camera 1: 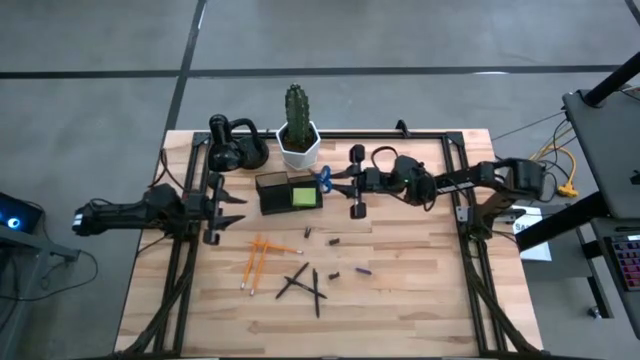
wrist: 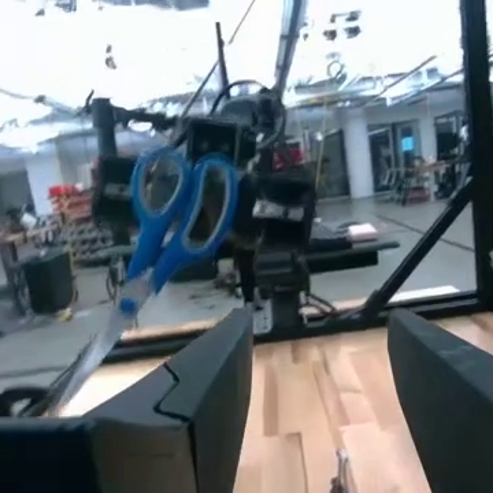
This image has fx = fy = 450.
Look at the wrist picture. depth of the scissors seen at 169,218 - 25.5 centimeters
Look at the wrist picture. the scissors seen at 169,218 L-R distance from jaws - Left by 7.5 centimeters
